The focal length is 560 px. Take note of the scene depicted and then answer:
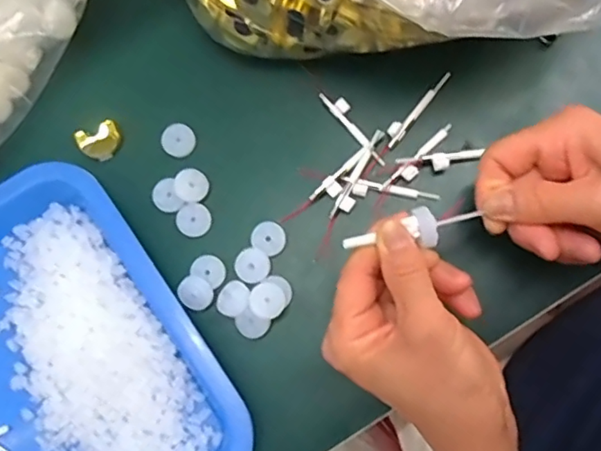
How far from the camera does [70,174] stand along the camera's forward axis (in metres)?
0.34

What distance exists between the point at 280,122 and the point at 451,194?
0.377 feet

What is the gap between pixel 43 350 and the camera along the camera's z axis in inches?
12.92

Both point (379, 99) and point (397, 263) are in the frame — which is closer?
point (397, 263)

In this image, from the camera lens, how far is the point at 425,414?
259 millimetres

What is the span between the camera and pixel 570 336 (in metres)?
0.36

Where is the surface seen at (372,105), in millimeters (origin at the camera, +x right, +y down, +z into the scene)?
(44, -75, 346)

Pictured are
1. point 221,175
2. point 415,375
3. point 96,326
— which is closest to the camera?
point 415,375

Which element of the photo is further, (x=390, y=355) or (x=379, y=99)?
(x=379, y=99)

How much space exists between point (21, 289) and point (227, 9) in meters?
0.21

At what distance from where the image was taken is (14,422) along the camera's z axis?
0.33 meters

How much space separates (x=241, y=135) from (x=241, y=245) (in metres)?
0.07

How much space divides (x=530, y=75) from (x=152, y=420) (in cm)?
30.8

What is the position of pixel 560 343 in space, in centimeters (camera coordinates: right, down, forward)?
(16.7, 7.6, 35.7)

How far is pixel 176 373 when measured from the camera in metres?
0.33

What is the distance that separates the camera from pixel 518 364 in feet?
1.19

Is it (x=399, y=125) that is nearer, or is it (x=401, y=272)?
(x=401, y=272)

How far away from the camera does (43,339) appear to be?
1.079 ft

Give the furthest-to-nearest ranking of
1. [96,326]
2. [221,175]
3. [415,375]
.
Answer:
[221,175]
[96,326]
[415,375]

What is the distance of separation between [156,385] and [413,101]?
22.9 cm

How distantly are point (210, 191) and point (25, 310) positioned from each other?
0.13m

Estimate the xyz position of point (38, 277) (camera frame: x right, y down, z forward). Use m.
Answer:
(-0.159, 0.032, 0.338)

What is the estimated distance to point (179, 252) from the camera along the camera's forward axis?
34.4 cm
